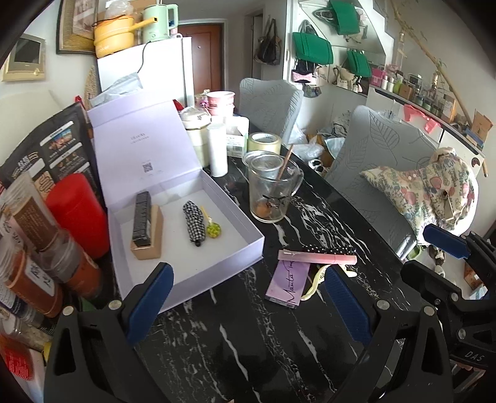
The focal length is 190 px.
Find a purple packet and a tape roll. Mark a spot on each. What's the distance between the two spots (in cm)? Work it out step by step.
Purple packet: at (285, 290), depth ~ 25.4 cm
Tape roll: at (272, 143), depth ~ 51.9 cm
Gap across the image ~ 30.7 cm
Depth gap = 51.9 - 25.4 = 26.5 cm
Total distance = sqrt(gap across the image**2 + depth gap**2) = sqrt(30.7**2 + 26.5**2) = 40.6 cm
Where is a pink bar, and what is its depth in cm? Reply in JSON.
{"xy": [285, 255], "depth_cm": 28.5}
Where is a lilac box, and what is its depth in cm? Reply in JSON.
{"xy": [143, 148], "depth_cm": 35.8}
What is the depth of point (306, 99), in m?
1.849
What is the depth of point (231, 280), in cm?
28.3
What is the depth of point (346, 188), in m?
0.575
